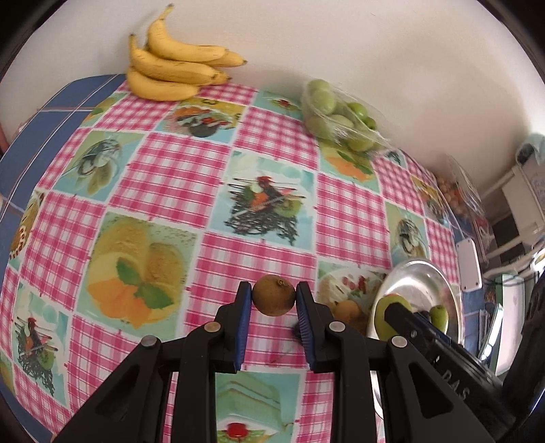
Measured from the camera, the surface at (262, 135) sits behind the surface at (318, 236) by 43 millimetres.
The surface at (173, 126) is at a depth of 248 millimetres.
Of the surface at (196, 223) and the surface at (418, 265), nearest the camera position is the surface at (196, 223).
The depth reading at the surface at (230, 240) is 211 millimetres.
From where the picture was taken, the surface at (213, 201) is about 222 millimetres away.
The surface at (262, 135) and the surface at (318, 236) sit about 169 millimetres from each other.
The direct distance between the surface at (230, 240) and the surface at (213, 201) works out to 49 millimetres.
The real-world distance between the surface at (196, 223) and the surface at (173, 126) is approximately 161 millimetres.
